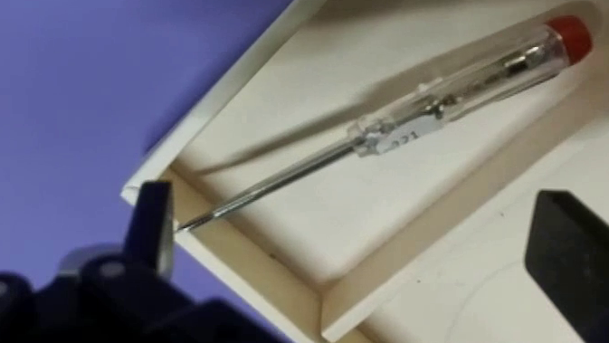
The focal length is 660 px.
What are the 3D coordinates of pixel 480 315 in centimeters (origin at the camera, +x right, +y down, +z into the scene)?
(6.5, 5.4, 26.4)

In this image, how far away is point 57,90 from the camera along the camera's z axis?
23.0cm

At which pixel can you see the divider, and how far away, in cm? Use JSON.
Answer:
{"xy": [417, 240], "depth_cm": 24.4}

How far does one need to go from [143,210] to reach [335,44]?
0.351 ft

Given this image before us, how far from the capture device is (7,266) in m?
0.26

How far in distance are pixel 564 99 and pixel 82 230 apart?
0.18m

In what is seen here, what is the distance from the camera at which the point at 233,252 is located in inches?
9.40

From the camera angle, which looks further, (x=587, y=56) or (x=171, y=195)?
(x=587, y=56)

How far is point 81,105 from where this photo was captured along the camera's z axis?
9.15 inches

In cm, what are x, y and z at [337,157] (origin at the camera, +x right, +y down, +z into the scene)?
(1.1, -0.5, 23.2)

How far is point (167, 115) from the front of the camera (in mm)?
233

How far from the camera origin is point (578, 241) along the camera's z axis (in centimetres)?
14.6

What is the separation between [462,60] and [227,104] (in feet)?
0.26

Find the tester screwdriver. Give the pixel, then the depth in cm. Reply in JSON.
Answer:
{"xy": [417, 119], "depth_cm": 21.5}

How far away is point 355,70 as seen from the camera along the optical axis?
22.5 cm

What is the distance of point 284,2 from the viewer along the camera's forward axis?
215 millimetres

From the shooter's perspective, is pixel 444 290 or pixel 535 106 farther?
pixel 444 290

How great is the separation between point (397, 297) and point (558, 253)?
0.372 feet

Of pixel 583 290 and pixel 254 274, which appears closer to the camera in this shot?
pixel 583 290
